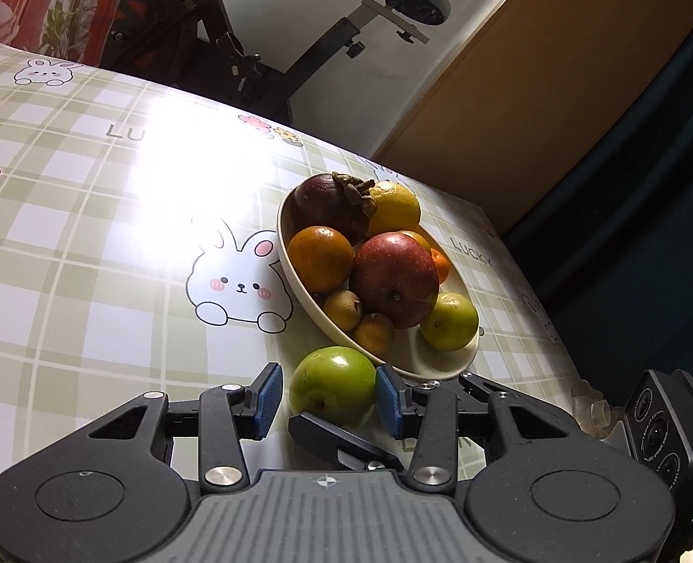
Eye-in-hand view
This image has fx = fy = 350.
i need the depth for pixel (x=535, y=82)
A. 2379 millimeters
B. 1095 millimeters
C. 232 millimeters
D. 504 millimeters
D.
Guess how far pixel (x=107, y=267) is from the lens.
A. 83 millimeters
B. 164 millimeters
B.
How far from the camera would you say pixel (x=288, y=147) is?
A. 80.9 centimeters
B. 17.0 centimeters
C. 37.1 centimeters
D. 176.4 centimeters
C.
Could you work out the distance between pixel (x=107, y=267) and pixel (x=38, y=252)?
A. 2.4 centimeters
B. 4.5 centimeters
B.
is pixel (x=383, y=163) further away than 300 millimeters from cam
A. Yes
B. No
A.
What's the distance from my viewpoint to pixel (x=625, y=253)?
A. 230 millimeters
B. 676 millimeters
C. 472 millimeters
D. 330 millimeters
C.
